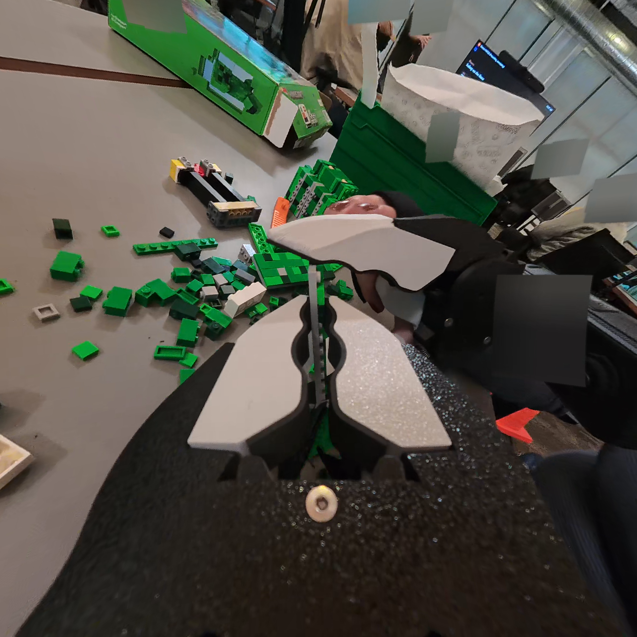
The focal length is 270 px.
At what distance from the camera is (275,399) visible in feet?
0.244

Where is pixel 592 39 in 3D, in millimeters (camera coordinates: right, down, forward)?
(4020, -4093, 3927)

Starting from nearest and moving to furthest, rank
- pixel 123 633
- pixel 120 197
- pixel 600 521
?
pixel 123 633, pixel 120 197, pixel 600 521

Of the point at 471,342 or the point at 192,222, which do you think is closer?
the point at 471,342

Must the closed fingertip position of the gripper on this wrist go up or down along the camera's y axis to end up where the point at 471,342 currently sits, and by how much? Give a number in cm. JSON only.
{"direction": "down", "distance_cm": 2.4}

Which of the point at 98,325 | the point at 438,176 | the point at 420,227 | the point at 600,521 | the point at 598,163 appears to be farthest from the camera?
the point at 598,163

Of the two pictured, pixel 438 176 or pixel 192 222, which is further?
pixel 438 176

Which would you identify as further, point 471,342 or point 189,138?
point 189,138

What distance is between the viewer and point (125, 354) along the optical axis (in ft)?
0.493

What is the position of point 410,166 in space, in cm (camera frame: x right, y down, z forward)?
(15.0, -24.8, 43.4)

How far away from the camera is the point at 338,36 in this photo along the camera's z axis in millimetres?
1551

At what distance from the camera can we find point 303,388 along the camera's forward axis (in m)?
0.078

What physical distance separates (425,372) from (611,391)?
3.40 inches

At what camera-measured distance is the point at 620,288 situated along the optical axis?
1952mm

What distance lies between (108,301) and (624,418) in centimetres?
24.8

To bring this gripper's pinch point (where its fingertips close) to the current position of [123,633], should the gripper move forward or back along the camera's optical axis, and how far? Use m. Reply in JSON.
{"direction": "back", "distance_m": 0.108}

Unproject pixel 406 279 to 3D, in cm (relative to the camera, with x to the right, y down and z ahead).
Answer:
(4.5, -2.0, 13.7)

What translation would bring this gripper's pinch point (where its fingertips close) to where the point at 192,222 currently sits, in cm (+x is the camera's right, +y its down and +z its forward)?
(-11.4, -7.8, 9.8)

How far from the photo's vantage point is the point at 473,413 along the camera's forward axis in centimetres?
7.1

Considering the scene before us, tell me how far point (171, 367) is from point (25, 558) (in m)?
0.086

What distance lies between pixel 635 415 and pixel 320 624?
132mm

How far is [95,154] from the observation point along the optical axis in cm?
23.2

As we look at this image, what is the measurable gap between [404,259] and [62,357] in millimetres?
178

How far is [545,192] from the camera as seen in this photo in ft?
10.555

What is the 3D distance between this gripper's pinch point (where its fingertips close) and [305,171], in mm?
244

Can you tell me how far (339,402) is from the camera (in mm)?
74

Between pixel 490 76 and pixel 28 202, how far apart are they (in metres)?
6.301
